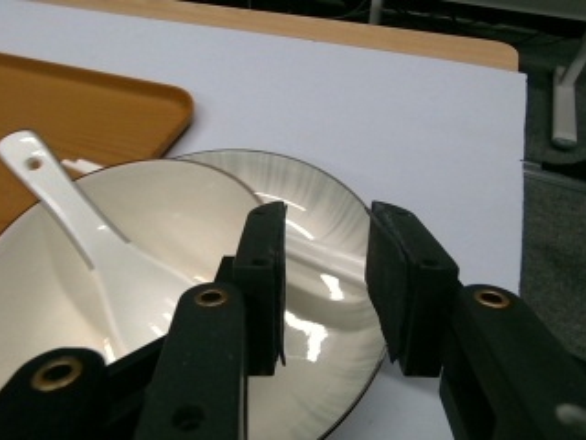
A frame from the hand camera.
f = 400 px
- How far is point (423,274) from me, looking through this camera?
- around 74 millimetres
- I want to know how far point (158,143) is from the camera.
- around 298 millimetres
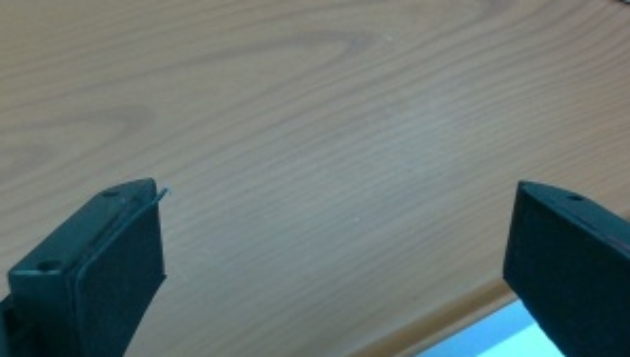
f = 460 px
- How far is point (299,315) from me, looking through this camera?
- around 143 millimetres
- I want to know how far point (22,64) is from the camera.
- around 191 millimetres
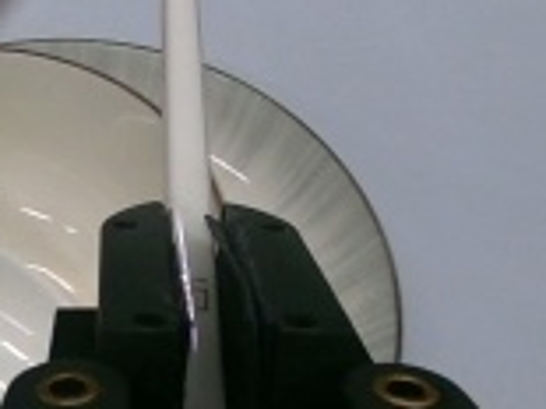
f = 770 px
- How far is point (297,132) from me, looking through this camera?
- around 240 millimetres
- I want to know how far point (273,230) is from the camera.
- around 100 millimetres
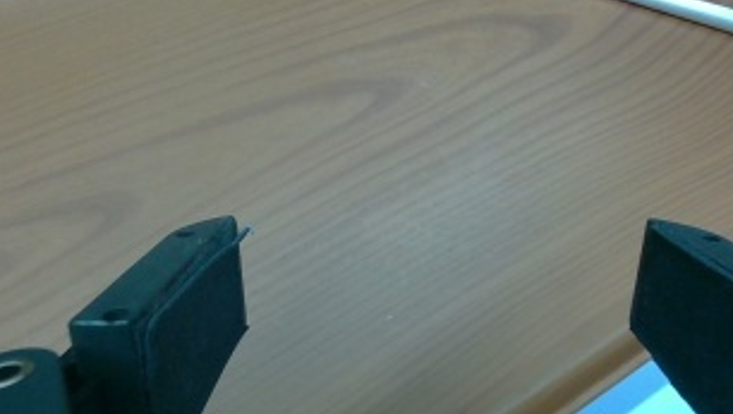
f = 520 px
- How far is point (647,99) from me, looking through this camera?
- around 187 millimetres
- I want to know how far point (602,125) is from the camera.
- around 182 millimetres
